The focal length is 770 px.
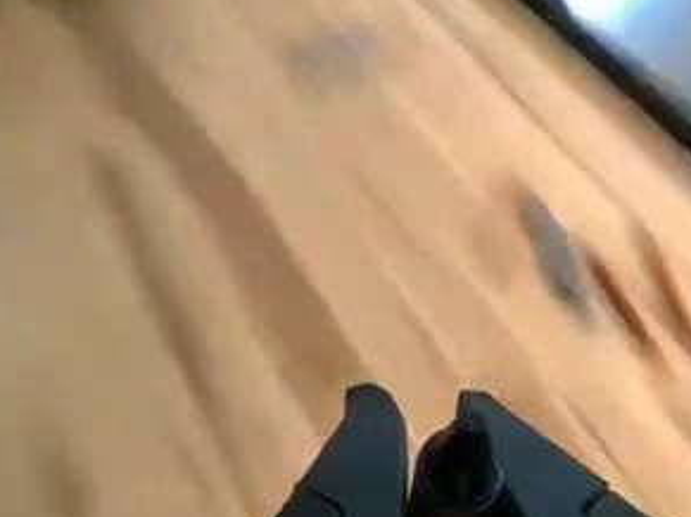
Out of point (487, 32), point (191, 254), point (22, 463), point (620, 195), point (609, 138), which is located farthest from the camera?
point (487, 32)

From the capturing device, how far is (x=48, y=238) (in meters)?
0.43

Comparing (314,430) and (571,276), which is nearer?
(314,430)

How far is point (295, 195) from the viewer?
47.7 centimetres

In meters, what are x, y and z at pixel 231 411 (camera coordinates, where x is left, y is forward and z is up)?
(0.054, 0.368, -0.074)

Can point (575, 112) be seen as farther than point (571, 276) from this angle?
Yes

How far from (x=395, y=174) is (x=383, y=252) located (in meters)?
0.07

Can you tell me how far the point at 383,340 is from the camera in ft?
1.34

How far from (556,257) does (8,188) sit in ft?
1.07

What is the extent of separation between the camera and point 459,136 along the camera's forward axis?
0.54 metres

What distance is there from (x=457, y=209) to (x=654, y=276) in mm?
129

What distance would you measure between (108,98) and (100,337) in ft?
0.65

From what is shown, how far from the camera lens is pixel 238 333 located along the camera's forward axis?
0.40 m

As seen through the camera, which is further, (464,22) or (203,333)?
(464,22)

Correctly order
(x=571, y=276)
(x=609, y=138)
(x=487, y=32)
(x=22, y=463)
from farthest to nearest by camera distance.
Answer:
(x=487, y=32) → (x=609, y=138) → (x=571, y=276) → (x=22, y=463)

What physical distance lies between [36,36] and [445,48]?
30.3cm

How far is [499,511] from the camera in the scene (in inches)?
2.84

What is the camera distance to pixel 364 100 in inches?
21.84

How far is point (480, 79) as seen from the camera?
1.953 feet

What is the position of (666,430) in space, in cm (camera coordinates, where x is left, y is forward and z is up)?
(-16.8, 39.3, -9.0)

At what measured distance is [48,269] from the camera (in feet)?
1.35

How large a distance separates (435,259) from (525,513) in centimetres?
39.1

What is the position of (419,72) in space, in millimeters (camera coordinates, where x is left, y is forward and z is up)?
(-56, 588, 141)
